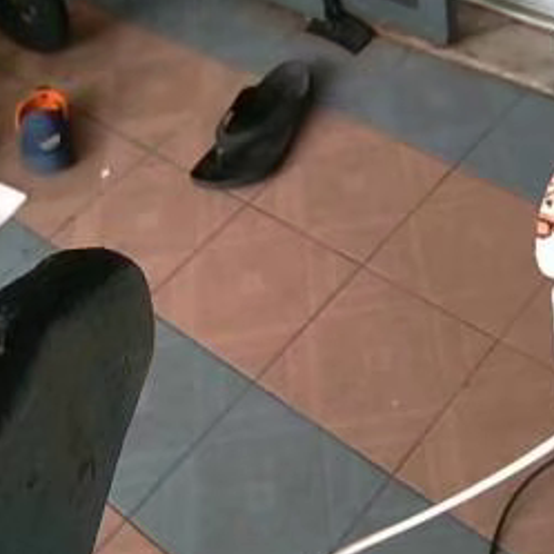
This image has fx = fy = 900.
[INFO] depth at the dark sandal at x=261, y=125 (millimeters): 1167
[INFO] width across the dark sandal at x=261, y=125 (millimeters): 94
